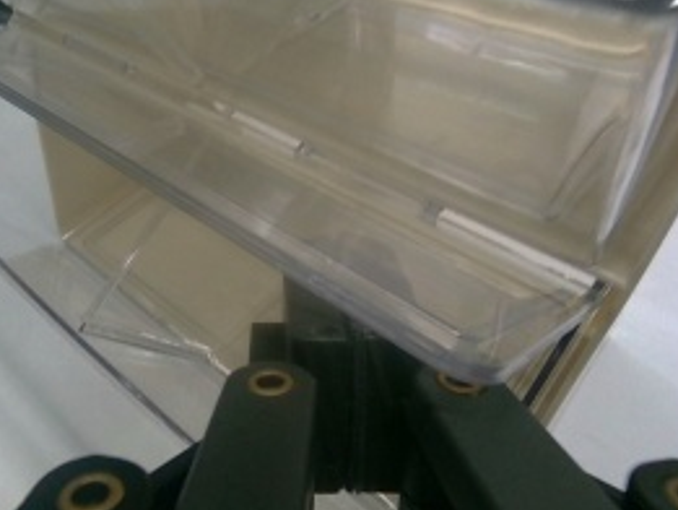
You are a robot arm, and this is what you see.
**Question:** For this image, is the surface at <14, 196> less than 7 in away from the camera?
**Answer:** No

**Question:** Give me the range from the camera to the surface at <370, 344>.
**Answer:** 3.4 in

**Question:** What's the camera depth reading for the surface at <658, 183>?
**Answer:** 4.8 in

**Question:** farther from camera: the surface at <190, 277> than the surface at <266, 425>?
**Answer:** Yes

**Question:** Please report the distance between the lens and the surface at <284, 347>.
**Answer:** 3.6 in

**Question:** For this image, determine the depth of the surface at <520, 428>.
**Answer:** 2.6 in

